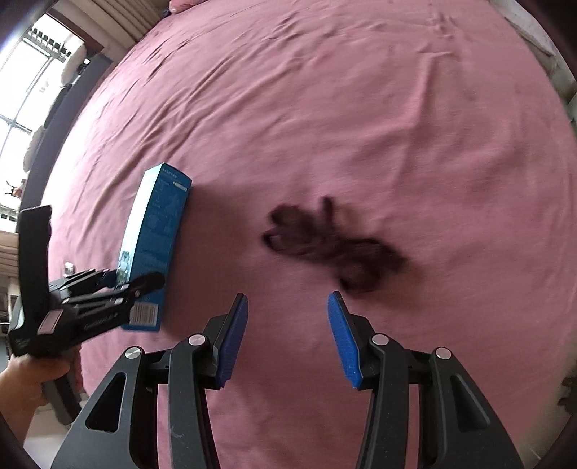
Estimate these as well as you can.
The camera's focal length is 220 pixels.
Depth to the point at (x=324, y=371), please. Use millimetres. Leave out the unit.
160

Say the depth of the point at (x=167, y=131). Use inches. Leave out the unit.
10.9

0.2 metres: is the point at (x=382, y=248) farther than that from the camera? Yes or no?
No

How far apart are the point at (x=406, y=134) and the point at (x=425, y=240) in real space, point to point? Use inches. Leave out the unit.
4.0

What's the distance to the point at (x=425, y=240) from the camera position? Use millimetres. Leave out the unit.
154

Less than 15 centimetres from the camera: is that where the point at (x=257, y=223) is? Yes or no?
No

